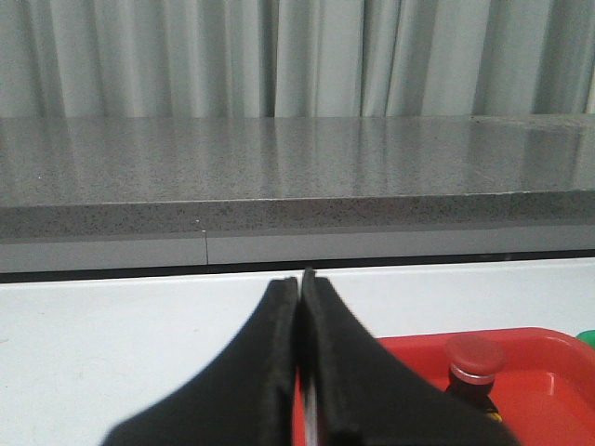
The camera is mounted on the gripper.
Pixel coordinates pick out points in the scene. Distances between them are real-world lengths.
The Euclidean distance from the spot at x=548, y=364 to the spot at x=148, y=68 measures 92.7 cm.
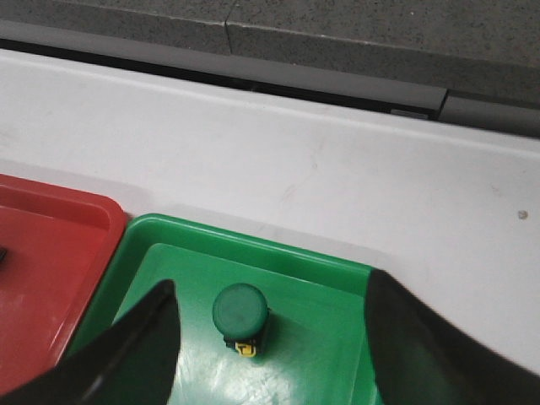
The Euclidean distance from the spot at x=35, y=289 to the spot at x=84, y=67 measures 28.8 cm.
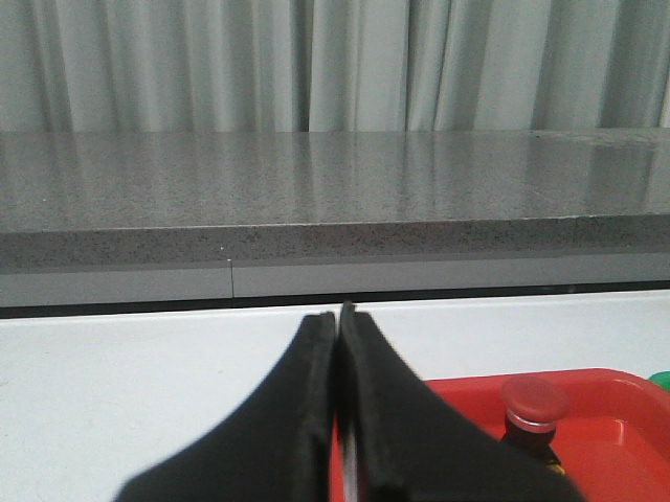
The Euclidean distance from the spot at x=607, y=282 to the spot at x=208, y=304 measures 47.3 cm.
